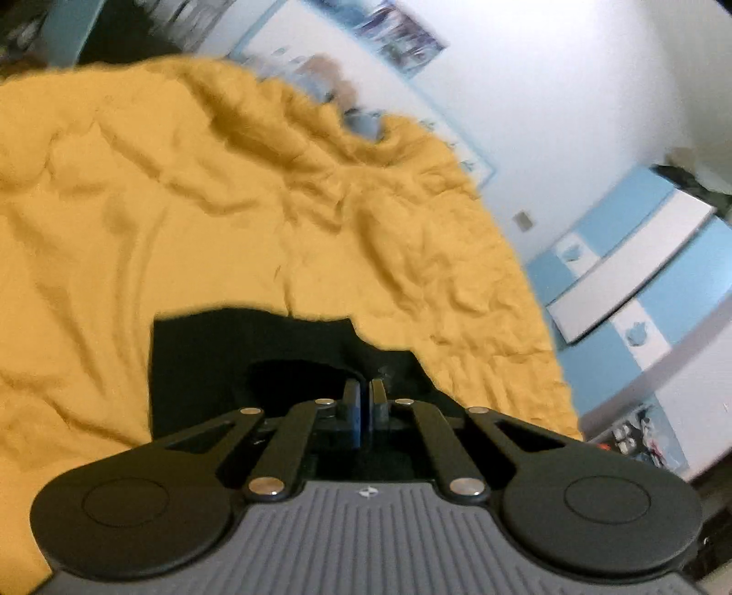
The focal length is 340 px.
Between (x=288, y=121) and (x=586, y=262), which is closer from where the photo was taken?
(x=288, y=121)

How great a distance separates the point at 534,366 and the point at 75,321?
829 millimetres

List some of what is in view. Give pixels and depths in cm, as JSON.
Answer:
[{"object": "shirt", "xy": [219, 361], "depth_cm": 26.2}]

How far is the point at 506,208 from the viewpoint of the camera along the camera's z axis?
206.9 centimetres

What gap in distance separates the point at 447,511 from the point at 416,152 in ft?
4.015

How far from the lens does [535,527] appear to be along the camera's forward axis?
0.145ft

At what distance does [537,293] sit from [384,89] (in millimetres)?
1672

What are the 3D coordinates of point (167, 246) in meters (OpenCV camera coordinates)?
(-0.199, -0.060, 0.295)

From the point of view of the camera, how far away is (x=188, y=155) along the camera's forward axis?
0.423 metres

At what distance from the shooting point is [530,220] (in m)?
2.146

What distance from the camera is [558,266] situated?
2.160m

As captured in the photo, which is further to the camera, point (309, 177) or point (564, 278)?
point (564, 278)

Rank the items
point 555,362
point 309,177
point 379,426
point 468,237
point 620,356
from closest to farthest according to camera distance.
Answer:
1. point 379,426
2. point 309,177
3. point 555,362
4. point 468,237
5. point 620,356

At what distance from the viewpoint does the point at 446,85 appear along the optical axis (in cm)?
153.3

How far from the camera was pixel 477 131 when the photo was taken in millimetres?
1716

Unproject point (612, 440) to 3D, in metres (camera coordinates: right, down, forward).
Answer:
(1.504, 0.821, 1.587)

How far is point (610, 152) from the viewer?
1.798m

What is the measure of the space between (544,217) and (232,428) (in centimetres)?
251.1
